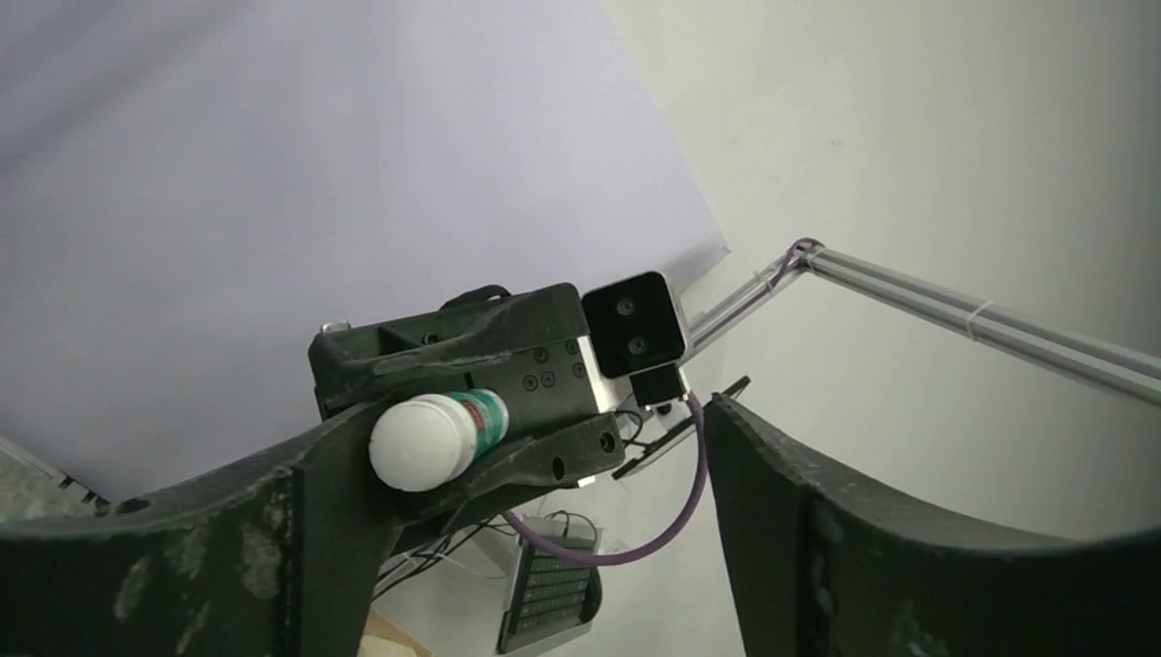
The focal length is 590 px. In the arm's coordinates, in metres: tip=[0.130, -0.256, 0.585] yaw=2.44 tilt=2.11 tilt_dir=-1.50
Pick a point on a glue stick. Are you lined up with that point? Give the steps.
Glue stick: pixel (437, 430)
Going straight down, the gripper lands at: (482, 461)
Error right in the image ≈ -0.012 m
Error up in the image ≈ -0.026 m, ignoring height (the point only appears above the landing spot because of the viewpoint)
Image right, in the arm's axes = (cos(yaw), sin(yaw)) = (cos(2.44), sin(2.44)) = (-0.764, 0.645)
Image up, in the arm's axes = (-sin(yaw), cos(yaw)) = (-0.645, -0.764)
Move = error right · image right + error up · image up = -0.012 · (-0.764, 0.645) + (-0.026) · (-0.645, -0.764) = (0.026, 0.012) m
New position = tip + move = (0.130, -0.256) + (0.026, 0.012) = (0.156, -0.244) m
Length of the move = √(0.026² + 0.012²) = 0.029 m
Lined up (within 0.02 m)? 0.029 ≥ 0.02, so no
